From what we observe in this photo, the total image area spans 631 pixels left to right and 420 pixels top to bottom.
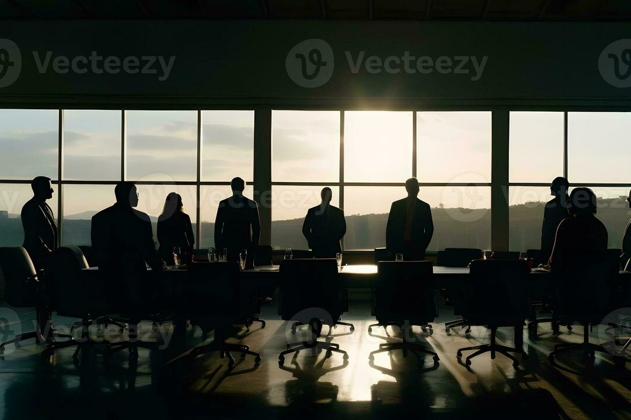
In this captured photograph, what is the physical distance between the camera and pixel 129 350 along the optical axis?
5116 millimetres

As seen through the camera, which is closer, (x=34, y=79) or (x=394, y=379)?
(x=394, y=379)

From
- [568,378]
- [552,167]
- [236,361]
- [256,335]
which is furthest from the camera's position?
[552,167]

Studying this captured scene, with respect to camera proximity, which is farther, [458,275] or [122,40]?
[122,40]

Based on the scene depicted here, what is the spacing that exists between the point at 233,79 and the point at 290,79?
103 cm

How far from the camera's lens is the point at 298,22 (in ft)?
30.0

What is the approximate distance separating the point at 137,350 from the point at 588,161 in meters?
8.02

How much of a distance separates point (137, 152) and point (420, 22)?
5.74 metres

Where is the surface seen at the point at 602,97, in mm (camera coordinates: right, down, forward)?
(5136, -2018, 8618)

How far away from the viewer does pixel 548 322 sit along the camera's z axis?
6.81 meters

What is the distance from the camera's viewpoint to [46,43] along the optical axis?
9.53 m

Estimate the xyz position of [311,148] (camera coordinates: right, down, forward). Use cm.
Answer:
(-6, -113, 931)

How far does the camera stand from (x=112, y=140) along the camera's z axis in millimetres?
9624

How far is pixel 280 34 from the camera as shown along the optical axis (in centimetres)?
915

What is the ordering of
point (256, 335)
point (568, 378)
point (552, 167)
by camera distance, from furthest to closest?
point (552, 167) → point (256, 335) → point (568, 378)

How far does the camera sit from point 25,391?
4038 mm

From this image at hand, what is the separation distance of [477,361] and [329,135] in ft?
18.1

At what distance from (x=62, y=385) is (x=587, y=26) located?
9.52 m

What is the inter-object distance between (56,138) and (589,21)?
999 centimetres

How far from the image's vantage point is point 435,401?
3.58 meters

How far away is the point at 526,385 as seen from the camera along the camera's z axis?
12.9 ft

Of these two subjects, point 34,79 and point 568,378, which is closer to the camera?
point 568,378

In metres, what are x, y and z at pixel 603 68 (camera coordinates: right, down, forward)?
(5.16, -2.54, 8.63)
